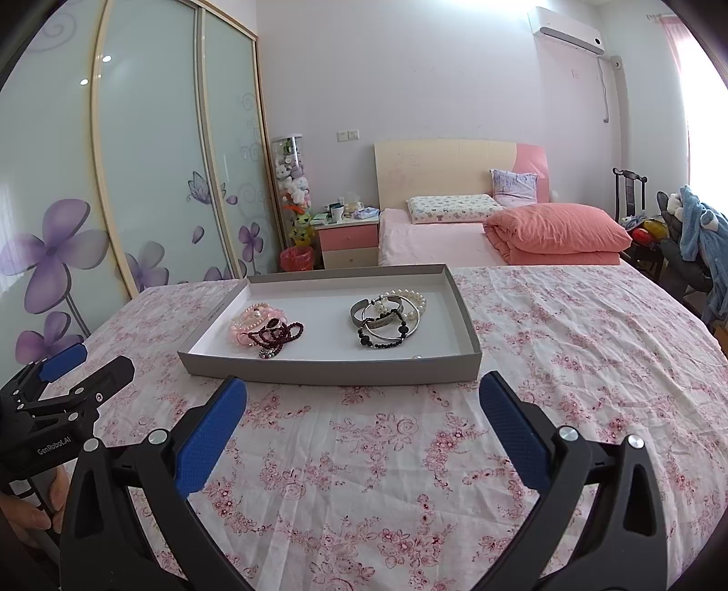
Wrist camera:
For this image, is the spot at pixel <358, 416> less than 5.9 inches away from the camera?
No.
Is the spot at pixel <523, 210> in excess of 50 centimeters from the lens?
Yes.
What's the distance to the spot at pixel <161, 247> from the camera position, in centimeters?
Roughly 101.7 centimeters.
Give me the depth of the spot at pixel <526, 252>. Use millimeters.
Roughly 1056 millimeters.
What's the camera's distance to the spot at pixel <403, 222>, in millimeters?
Roughly 1827 millimeters.
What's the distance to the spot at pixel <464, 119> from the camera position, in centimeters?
Roughly 182.4 centimeters.
